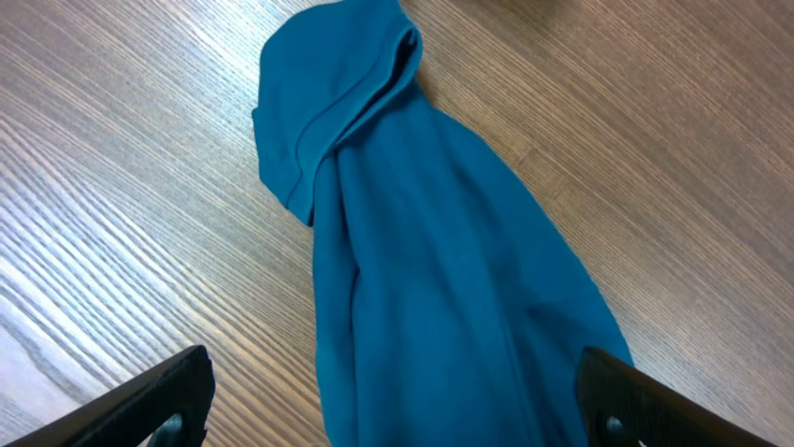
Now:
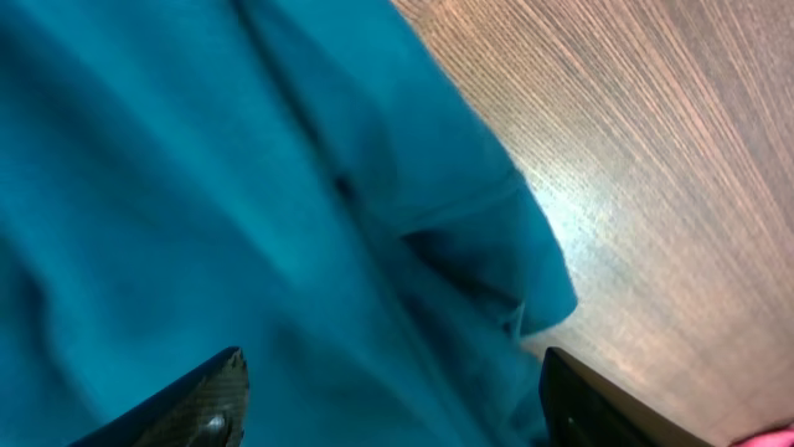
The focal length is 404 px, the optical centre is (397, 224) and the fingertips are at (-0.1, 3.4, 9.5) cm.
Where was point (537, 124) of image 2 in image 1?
[619, 265]
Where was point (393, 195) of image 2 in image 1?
[519, 289]
